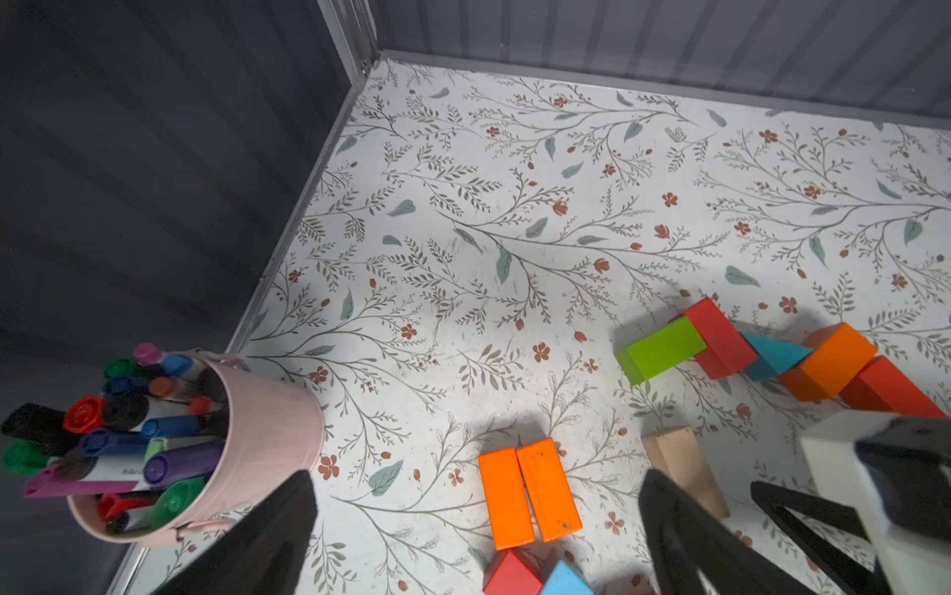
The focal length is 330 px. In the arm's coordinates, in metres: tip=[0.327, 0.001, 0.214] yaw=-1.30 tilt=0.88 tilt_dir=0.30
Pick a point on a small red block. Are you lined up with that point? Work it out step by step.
Small red block: at (513, 573)
Going straight down, the gripper lands at: (484, 465)
Offset right in the picture ≈ 0.019 m
Offset up in the picture ≈ -0.062 m
Picture right, in the arm's axes = (cos(yaw), sin(yaw)) = (cos(-1.30), sin(-1.30)) = (0.267, -0.964)
Picture up, in the arm's axes = (-sin(yaw), cos(yaw)) = (0.964, 0.267)
Move = offset right · picture right + offset up · picture up = 0.019 · (0.267, -0.964) + (-0.062) · (0.964, 0.267) = (-0.055, -0.035) m
New position = tip + move = (0.327, 0.001) + (-0.055, -0.035) = (0.272, -0.034) m
Length of the move = √((-0.055)² + (-0.035)²) = 0.065 m
Lined up (within 0.02 m)? 0.065 ≥ 0.02, so no
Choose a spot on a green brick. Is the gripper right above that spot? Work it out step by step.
Green brick: at (675, 343)
Going straight down, the gripper lands at: (484, 465)
Offset right in the picture ≈ 0.159 m
Offset up in the picture ≈ 0.084 m
Picture right, in the arm's axes = (cos(yaw), sin(yaw)) = (cos(-1.30), sin(-1.30)) = (0.267, -0.964)
Picture up, in the arm's axes = (-sin(yaw), cos(yaw)) = (0.964, 0.267)
Move = offset right · picture right + offset up · picture up = 0.159 · (0.267, -0.964) + 0.084 · (0.964, 0.267) = (0.123, -0.131) m
New position = tip + move = (0.327, 0.001) + (0.123, -0.131) = (0.450, -0.130) m
Length of the move = √(0.123² + (-0.131)²) = 0.180 m
Lined up (within 0.02 m)? 0.180 ≥ 0.02, so no
